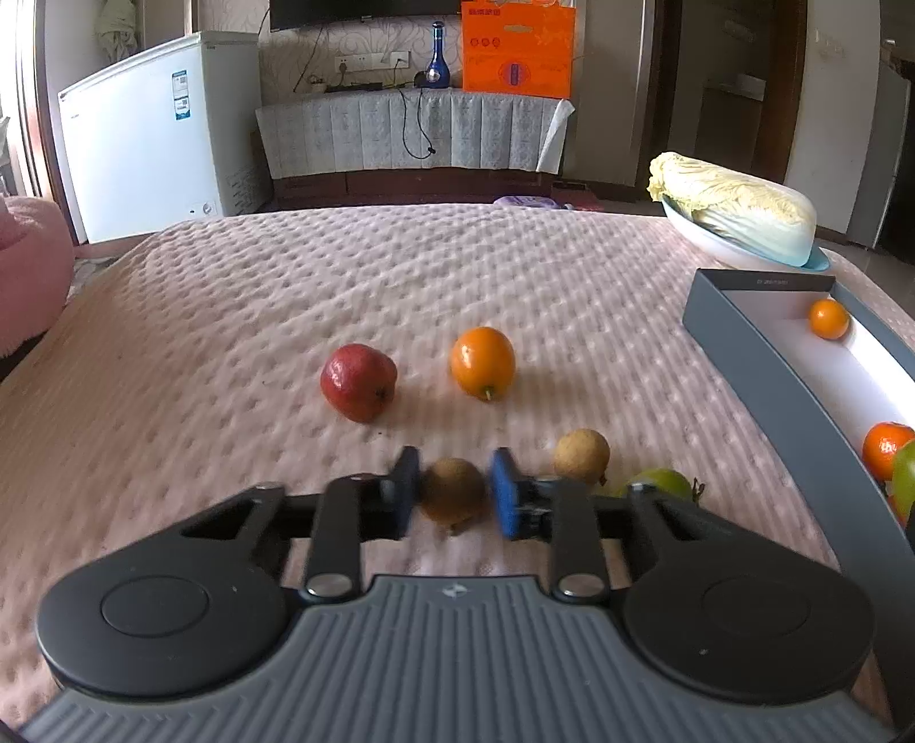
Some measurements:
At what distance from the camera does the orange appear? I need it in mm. 195 millimetres
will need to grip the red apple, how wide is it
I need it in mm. 34 millimetres
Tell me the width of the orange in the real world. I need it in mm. 31 millimetres
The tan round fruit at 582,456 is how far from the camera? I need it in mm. 158 millimetres
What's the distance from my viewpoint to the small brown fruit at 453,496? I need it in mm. 140 millimetres
